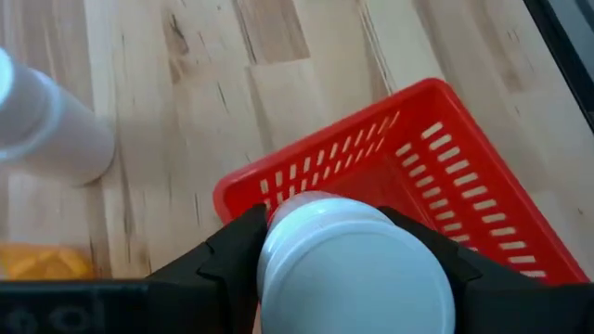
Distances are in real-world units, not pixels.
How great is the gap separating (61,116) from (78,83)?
6.8 cm

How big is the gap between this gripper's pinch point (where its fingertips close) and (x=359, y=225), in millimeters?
51

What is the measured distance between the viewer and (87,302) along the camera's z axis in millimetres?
34

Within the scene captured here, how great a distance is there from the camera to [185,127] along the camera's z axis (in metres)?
0.173

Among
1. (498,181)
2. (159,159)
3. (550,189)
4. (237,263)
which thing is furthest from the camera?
(550,189)

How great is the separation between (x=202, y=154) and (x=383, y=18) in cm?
15.7

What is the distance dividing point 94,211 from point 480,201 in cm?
19.2

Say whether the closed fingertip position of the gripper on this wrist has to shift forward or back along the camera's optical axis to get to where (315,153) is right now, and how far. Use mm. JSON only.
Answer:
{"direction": "forward", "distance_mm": 19}

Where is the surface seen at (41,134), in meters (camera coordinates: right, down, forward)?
(-0.098, -0.014, 0.113)

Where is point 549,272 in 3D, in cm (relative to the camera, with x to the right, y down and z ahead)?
(10.3, 4.2, 12.2)

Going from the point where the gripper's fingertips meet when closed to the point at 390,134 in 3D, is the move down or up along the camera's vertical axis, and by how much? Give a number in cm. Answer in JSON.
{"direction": "up", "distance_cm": 3.8}

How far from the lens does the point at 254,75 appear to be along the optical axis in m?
0.187

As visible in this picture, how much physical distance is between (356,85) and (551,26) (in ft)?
0.553

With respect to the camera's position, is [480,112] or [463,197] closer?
[463,197]

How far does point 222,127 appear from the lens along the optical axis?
0.176 meters

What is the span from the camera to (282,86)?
18.8 cm

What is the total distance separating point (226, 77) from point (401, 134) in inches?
4.28

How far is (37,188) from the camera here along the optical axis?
0.507 feet

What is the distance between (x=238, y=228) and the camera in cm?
8.3

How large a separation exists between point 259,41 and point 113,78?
3.57 inches

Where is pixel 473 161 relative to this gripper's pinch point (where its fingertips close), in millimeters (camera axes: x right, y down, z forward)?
(68, -23, 24)

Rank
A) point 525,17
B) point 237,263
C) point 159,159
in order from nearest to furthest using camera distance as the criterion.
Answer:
point 237,263 → point 159,159 → point 525,17

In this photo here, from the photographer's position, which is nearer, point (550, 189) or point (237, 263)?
point (237, 263)

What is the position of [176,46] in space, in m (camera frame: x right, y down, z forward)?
(-0.076, -0.077, 0.186)

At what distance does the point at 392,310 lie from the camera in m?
0.058

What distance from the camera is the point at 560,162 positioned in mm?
198
